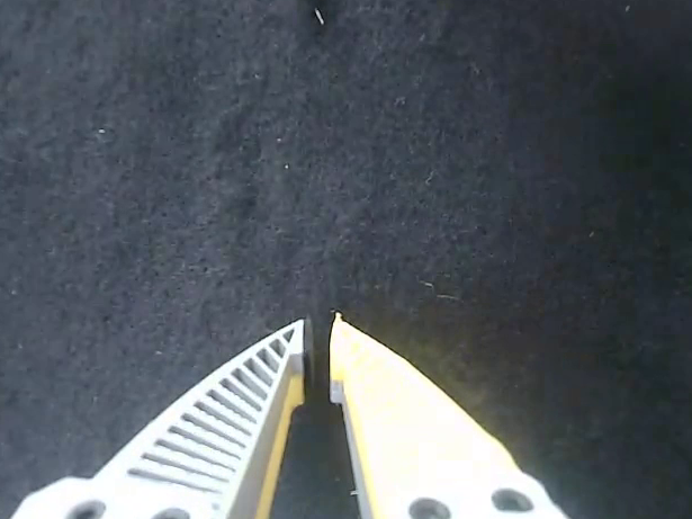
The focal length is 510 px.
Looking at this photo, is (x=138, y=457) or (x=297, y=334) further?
(x=297, y=334)

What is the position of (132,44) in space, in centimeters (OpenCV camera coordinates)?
(-6.2, -6.3, 14.8)

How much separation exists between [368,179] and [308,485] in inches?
3.15

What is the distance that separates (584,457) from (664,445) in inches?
0.90

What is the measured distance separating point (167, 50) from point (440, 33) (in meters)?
0.079

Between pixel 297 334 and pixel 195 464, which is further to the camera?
pixel 297 334

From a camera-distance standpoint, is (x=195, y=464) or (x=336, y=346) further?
(x=336, y=346)

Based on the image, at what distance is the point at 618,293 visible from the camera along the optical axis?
0.138 meters

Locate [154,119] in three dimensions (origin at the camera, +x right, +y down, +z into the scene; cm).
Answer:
(-5.5, -4.0, 14.5)

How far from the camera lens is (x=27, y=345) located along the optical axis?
0.135 metres

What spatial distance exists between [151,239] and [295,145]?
46 mm

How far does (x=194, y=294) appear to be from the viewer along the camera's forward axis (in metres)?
0.135

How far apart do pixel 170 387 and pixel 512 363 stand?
0.290ft

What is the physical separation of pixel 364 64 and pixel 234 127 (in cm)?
4.1

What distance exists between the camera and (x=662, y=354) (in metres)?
0.137

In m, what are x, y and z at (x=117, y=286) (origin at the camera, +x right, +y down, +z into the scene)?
(-0.061, 0.007, 0.136)

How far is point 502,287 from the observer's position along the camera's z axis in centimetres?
13.2

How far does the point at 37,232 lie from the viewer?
0.460 ft

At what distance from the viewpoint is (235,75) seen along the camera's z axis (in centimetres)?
14.5

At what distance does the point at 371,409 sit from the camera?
0.314 ft

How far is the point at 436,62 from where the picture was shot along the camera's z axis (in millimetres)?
145
